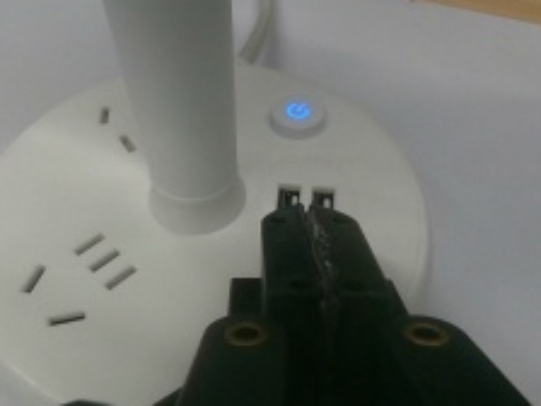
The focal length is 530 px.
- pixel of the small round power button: (x=298, y=114)
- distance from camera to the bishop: No bishop visible
